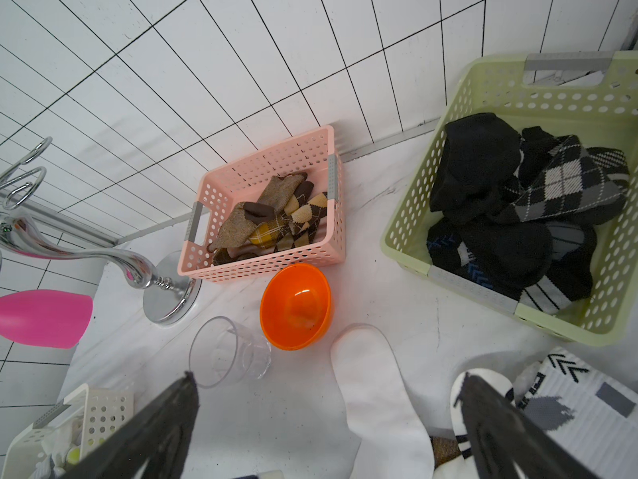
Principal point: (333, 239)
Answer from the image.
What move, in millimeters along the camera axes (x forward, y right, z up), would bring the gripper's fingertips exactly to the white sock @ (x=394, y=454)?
(204, 76, -174)

